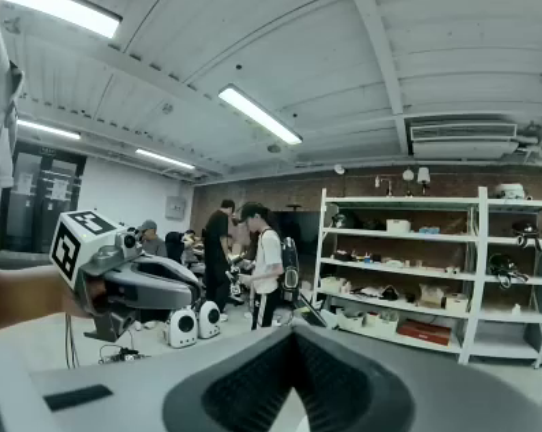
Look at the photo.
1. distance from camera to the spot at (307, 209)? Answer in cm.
343.5 cm
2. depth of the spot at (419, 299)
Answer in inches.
74.3 in
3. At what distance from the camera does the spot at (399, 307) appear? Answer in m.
1.877 m
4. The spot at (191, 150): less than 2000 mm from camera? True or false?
False
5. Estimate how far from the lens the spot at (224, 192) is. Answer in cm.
490.0 cm
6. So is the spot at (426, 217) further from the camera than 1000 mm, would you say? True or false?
True
